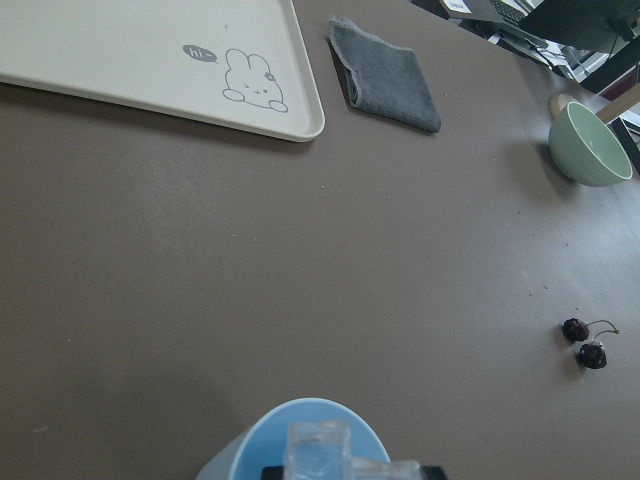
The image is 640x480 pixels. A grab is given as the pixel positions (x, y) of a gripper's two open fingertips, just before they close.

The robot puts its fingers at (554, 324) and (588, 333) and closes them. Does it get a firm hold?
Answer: Yes

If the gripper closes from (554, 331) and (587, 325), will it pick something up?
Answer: Yes

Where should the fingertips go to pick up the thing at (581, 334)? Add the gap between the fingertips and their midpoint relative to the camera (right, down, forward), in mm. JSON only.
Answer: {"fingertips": [[551, 323], [591, 335]], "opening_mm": 67, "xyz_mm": [258, 89, 477]}

